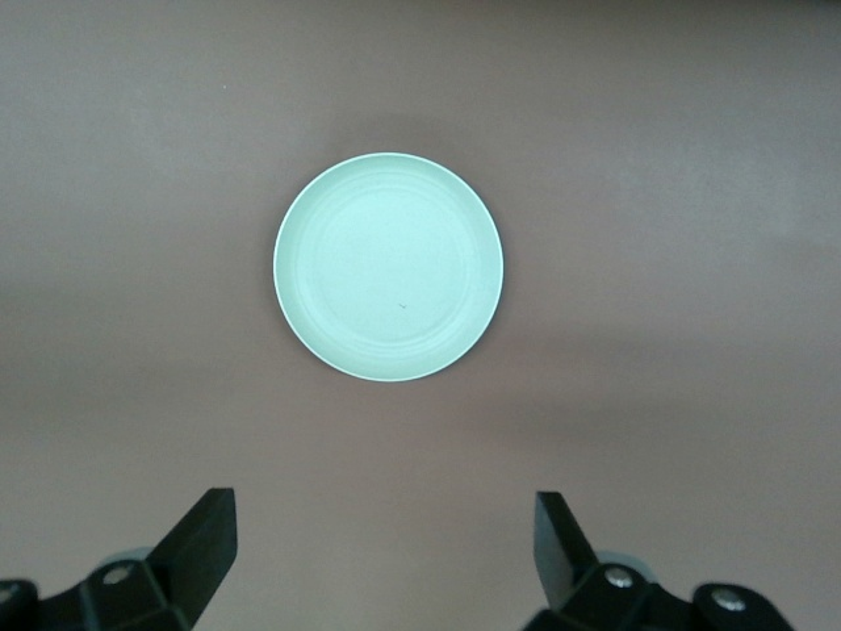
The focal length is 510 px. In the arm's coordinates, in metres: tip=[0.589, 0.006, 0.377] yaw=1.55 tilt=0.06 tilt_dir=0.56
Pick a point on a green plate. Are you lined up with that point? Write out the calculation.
Green plate: pixel (389, 250)
Going straight down, the gripper lands at: (398, 318)
Gap right in the picture: about -0.007 m
Gap up in the picture: about 0.069 m
Picture right, in the arm's axes = (cos(yaw), sin(yaw)) = (cos(1.55), sin(1.55)) = (0.021, 1.000)
Picture up, in the arm's axes = (-sin(yaw), cos(yaw)) = (-1.000, 0.021)
Move = gap right * picture right + gap up * picture up = -0.007 * (0.021, 1.000) + 0.069 * (-1.000, 0.021) = (-0.069, -0.006) m
Goal = tip + move = (0.589, 0.006) + (-0.069, -0.006) = (0.520, 0.000) m
Distance to move = sqrt((-0.069)^2 + (-0.006)^2) = 0.069 m
Lined up (within 0.02 m)? 0.069 >= 0.02, so no
